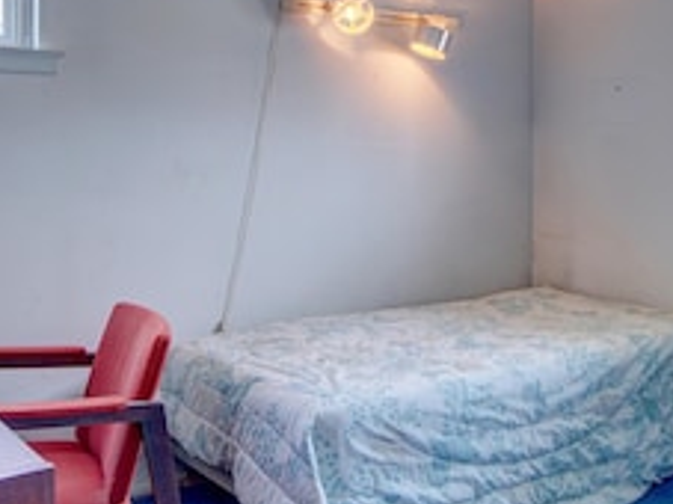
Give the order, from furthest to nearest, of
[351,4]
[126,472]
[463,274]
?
1. [463,274]
2. [351,4]
3. [126,472]

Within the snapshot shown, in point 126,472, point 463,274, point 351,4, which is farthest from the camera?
point 463,274

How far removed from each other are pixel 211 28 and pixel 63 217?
2.93 feet

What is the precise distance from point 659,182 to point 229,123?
1.85 metres

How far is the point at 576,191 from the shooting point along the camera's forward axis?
4.11 metres

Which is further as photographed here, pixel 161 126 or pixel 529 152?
pixel 529 152

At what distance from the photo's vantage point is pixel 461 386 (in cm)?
272

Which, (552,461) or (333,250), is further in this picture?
(333,250)

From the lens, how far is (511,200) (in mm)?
4293

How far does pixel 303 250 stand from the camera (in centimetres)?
364

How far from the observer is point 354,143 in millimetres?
3736

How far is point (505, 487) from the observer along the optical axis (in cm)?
279

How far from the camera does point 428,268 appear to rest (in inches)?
159

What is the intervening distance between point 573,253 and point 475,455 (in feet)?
5.69

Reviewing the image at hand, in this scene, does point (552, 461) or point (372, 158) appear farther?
point (372, 158)

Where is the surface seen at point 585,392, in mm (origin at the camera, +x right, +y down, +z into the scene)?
(855, 472, 3001)

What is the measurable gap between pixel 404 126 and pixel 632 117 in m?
1.02

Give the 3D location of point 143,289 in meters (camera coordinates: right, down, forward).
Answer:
(-0.68, 0.12, 3.25)

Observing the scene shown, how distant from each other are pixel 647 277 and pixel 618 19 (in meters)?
1.17

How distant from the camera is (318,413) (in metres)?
2.43

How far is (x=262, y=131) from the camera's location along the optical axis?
11.4 feet

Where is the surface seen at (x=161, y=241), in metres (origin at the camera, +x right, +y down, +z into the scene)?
(-0.63, -0.05, 3.27)

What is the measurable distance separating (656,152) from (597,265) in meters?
0.62
